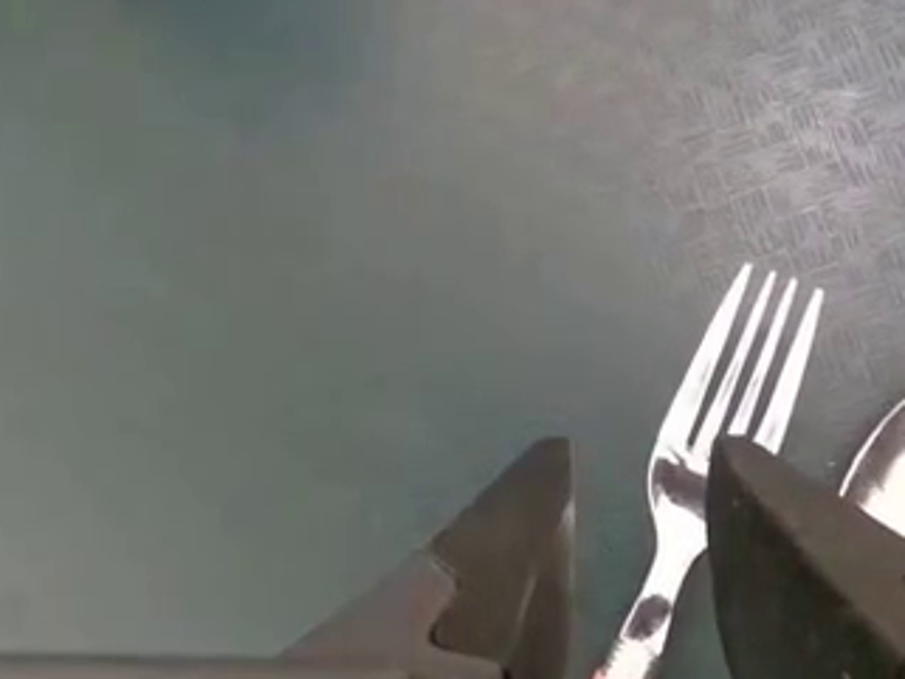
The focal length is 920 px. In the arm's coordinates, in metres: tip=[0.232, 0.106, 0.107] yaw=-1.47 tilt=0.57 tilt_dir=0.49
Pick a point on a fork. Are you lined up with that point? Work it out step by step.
Fork: pixel (728, 384)
Going straight down, the gripper lands at: (708, 474)
Gap right in the image ≈ 0.005 m
Gap up in the image ≈ 0.022 m
Image right, in the arm's axes = (cos(yaw), sin(yaw)) = (cos(-1.47), sin(-1.47)) = (0.101, -0.995)
Image up, in the arm's axes = (-sin(yaw), cos(yaw)) = (0.995, 0.101)
Move = gap right × image right + gap up × image up = 0.005 × (0.101, -0.995) + 0.022 × (0.995, 0.101) = (0.022, -0.003) m
Target = tip + move = (0.232, 0.106) + (0.022, -0.003) = (0.254, 0.103) m
Distance to move = √(0.022² + (-0.003)²) = 0.022 m
Lined up (within 0.02 m)? 0.022 ≥ 0.02, so no
